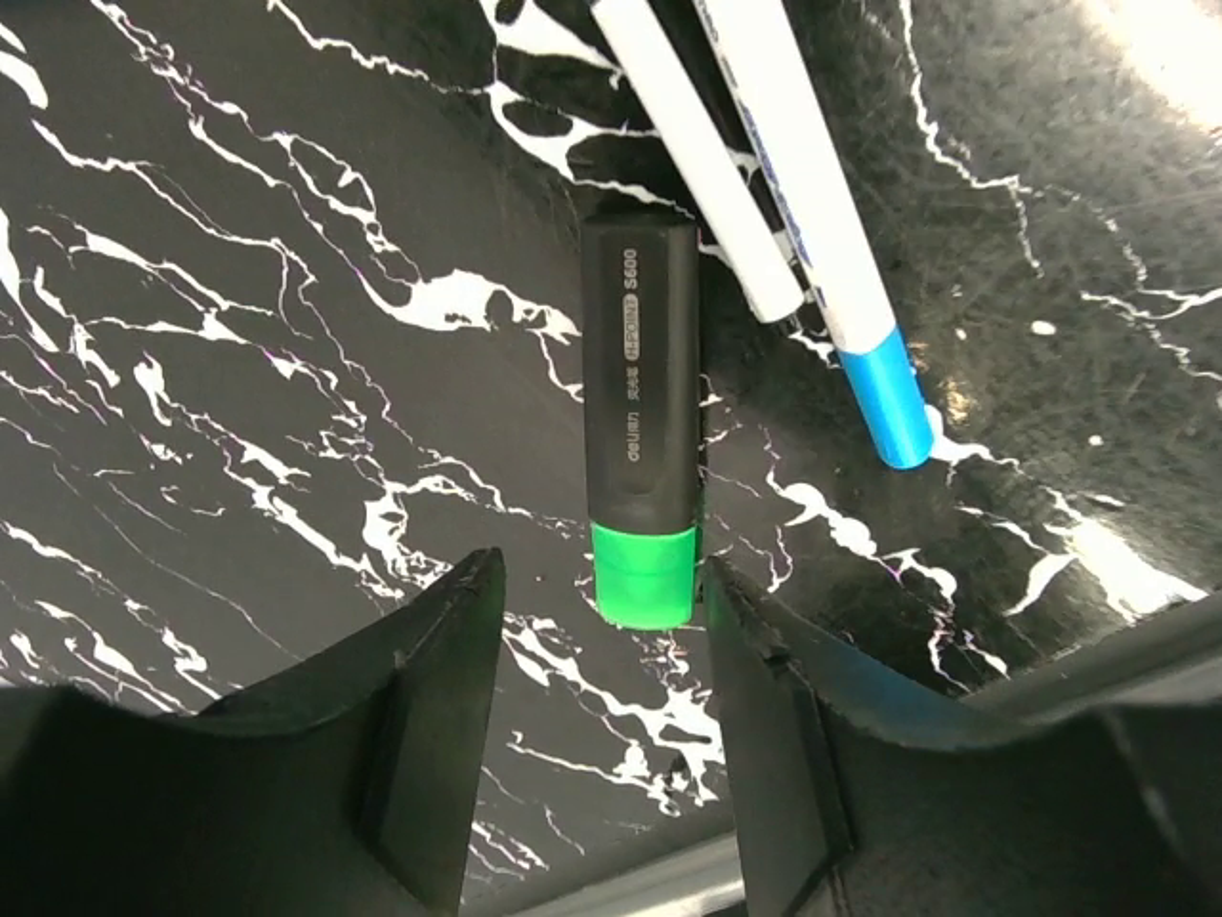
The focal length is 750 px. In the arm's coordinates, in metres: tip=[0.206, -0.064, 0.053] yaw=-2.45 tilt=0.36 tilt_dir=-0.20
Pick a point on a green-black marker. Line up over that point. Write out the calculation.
Green-black marker: pixel (638, 256)
Going straight down, the gripper lands at: (636, 478)
Error right in the image ~ -0.001 m
Error up in the image ~ 0.050 m
Image right, in the arm's axes = (cos(yaw), sin(yaw)) = (cos(-2.45), sin(-2.45)) = (-0.770, -0.638)
Image up, in the arm's axes = (-sin(yaw), cos(yaw)) = (0.638, -0.770)
Move = error right * image right + error up * image up = -0.001 * (-0.770, -0.638) + 0.050 * (0.638, -0.770) = (0.033, -0.038) m
Goal = tip + move = (0.206, -0.064) + (0.033, -0.038) = (0.239, -0.102) m
Length of the move = sqrt(0.033**2 + (-0.038)**2) = 0.050 m
Lined up to begin with (within 0.02 m)? 0.050 >= 0.02, so no
